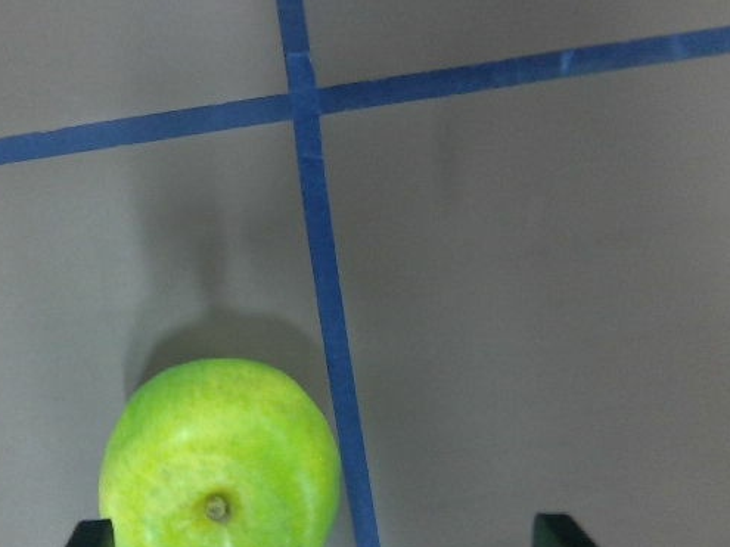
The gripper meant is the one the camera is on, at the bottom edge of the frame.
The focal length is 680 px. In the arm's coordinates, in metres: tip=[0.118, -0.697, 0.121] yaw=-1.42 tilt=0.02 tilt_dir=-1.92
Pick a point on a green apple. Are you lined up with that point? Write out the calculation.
Green apple: pixel (221, 478)
Going straight down, the gripper lands at: (304, 446)
Gap right in the picture ≈ -0.025 m
Gap up in the picture ≈ -0.007 m
Picture right, in the arm's axes = (cos(yaw), sin(yaw)) = (cos(-1.42), sin(-1.42)) = (0.150, -0.989)
Picture up, in the arm's axes = (-sin(yaw), cos(yaw)) = (0.989, 0.150)
Move = gap right × picture right + gap up × picture up = -0.025 × (0.150, -0.989) + (-0.007) × (0.989, 0.150) = (-0.011, 0.024) m
New position = tip + move = (0.118, -0.697) + (-0.011, 0.024) = (0.107, -0.673) m
Distance to move = √((-0.011)² + 0.024²) = 0.026 m
Lined up (within 0.02 m)? 0.026 ≥ 0.02, so no
